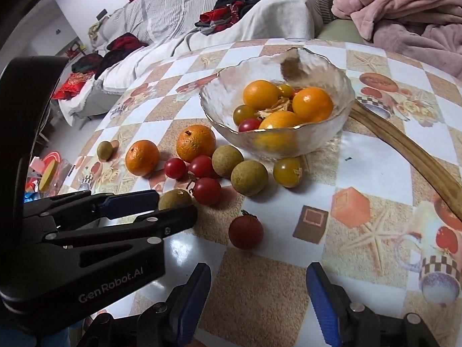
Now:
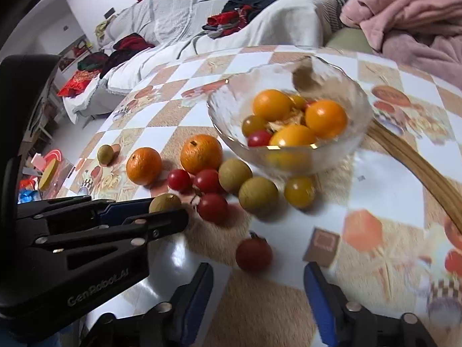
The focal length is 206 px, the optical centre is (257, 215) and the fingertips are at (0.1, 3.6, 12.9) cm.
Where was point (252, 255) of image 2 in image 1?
[245, 232]
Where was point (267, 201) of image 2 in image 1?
[257, 181]
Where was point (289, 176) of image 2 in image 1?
[278, 158]
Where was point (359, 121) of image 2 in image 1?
[343, 105]
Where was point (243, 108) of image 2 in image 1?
[234, 99]
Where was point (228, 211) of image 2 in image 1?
[221, 193]
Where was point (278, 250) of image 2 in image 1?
[269, 227]
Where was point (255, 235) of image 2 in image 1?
[247, 214]
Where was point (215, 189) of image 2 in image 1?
[209, 174]
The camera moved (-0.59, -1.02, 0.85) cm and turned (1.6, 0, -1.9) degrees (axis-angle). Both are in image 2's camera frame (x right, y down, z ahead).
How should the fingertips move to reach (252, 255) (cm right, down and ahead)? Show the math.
In image 1: (245, 232)
Lens distortion: small
Corrected for the turn = (245, 232) rotated by (-1.6, 0, 1.9) degrees = (244, 237)
Parallax in y = 237 - 255 = -18 px
Pixels from centre = 237 - 215 = 22 px
Depth = (focal length * move down - pixels from centre * move ahead) / parallax = (206 * (-1.02) - 22 * 0.85) / (-18) = (-210.12 - 18.7) / (-18) = -228.82 / (-18) = 12.7 cm
Right of the camera = (x - centre x) * depth / focal length = (252 - 257) * 12.7 / 206 = -0.3 cm
Down from the camera = (y - centre y) * depth / focal length = (255 - 215) * 12.7 / 206 = 2.5 cm
From the fingertips = (right, down, depth) - fingertips = (-0.3, 2.5, 12.7) - (0.1, 3.6, 12.9) = (-0.4, -1.1, -0.2) cm
Is that point where the fingertips would close? maybe
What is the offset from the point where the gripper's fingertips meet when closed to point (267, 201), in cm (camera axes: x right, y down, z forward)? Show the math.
In image 1: (257, 181)
Lens distortion: small
Corrected for the turn = (257, 181) rotated by (-1.6, 0, 1.9) degrees = (258, 187)
Parallax in y = 187 - 201 = -14 px
Pixels from centre = 187 - 215 = -28 px
Depth = (focal length * move down - pixels from centre * move ahead) / parallax = (206 * (-1.02) - (-28) * 0.85) / (-14) = (-210.12 - (-23.8)) / (-14) = -186.32 / (-14) = 13.3 cm
Right of the camera = (x - centre x) * depth / focal length = (267 - 257) * 13.3 / 206 = 0.6 cm
Down from the camera = (y - centre y) * depth / focal length = (201 - 215) * 13.3 / 206 = -0.9 cm
From the fingertips = (right, down, depth) - fingertips = (0.6, -0.9, 13.3) - (0.1, 3.6, 12.9) = (0.5, -4.5, 0.4) cm
Is that point where the fingertips would close? no
